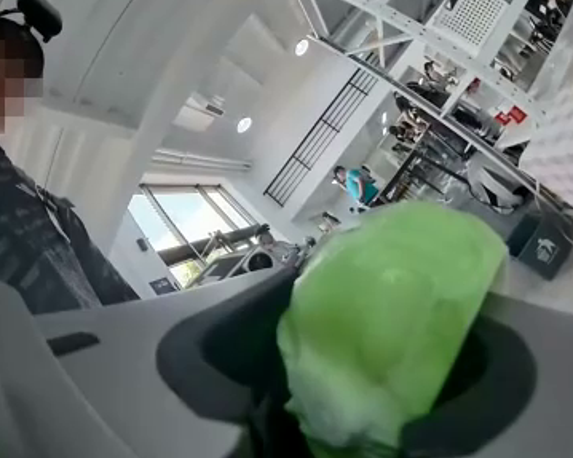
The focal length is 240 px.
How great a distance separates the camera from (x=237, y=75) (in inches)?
212.62

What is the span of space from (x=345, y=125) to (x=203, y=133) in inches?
154.31

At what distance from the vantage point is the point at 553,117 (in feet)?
1.08

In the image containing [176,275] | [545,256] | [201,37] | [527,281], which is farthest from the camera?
[176,275]

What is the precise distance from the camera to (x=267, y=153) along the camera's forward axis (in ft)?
24.08

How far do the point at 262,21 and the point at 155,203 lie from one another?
4909 mm

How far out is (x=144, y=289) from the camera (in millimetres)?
3074

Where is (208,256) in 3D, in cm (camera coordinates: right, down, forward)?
(-146.3, 53.7, 472.1)

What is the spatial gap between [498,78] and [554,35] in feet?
6.05

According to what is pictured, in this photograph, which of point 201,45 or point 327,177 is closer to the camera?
point 201,45

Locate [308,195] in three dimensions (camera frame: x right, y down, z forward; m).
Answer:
(0.661, -0.997, 7.304)

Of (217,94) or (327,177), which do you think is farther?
(327,177)

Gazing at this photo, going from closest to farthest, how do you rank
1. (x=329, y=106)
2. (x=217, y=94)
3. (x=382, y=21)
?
(x=382, y=21) < (x=217, y=94) < (x=329, y=106)

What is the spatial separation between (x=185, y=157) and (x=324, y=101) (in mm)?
4070

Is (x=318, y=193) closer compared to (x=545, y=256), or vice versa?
(x=545, y=256)

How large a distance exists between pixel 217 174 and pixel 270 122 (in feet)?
7.35

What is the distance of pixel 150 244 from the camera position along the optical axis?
3.62m

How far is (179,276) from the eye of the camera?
4.22 metres

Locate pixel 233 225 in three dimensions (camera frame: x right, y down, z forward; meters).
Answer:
(-1.305, -0.056, 6.189)

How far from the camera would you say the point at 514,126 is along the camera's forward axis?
693mm

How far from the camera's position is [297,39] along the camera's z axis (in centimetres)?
536.2

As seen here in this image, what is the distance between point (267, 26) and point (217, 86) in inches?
80.90

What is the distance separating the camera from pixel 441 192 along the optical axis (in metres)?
2.75
